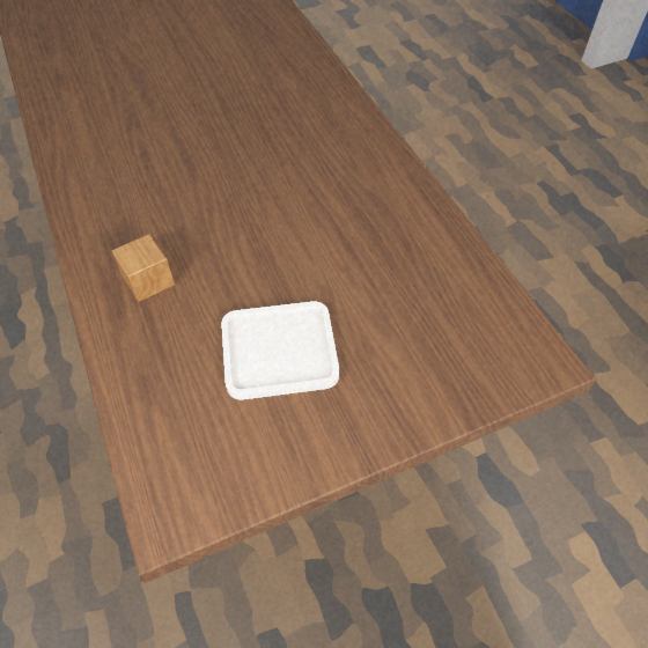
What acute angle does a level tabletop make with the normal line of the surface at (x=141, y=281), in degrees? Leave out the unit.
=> 0
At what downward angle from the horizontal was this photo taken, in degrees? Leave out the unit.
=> 54
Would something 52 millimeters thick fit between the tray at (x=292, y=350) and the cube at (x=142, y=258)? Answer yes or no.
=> yes
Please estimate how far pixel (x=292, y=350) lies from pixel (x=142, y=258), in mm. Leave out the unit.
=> 203
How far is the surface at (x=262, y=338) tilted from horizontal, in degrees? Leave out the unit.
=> 0
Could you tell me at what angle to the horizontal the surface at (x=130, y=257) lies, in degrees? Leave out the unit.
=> 0
